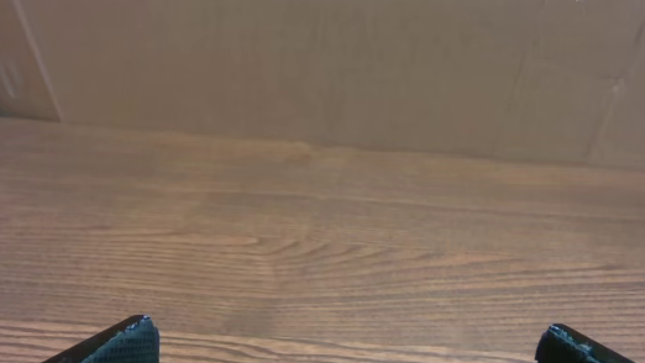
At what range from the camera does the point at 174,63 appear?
0.581 meters

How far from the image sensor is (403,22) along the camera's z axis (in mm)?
525

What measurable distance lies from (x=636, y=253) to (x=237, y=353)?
42.4 cm

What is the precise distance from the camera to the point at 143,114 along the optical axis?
627 mm

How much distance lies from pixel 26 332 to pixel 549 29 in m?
0.635

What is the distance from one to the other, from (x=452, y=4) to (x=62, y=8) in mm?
509

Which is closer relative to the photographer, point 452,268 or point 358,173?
point 452,268

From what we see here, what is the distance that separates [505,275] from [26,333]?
1.298 feet

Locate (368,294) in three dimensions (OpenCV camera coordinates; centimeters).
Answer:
(4.1, 9.8, 34.3)

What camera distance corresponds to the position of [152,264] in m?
0.367

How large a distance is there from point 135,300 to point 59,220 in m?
0.160

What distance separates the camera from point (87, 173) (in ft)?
1.691

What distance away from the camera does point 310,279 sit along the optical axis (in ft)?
1.170

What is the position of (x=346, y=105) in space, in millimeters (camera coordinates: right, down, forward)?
(36, -110, 590)

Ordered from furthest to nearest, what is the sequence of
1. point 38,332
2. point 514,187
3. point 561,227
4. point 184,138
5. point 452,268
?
point 184,138 → point 514,187 → point 561,227 → point 452,268 → point 38,332

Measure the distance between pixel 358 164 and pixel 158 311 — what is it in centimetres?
33.2

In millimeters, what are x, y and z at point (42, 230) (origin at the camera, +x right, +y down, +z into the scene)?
(-273, 48, 407)

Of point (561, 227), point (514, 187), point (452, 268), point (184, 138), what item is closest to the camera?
point (452, 268)

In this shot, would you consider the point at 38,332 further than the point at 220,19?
No

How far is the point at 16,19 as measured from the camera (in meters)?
0.571

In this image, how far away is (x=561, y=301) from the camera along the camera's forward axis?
340 millimetres

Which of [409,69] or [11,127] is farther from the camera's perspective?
[11,127]

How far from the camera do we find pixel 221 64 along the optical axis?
0.575m
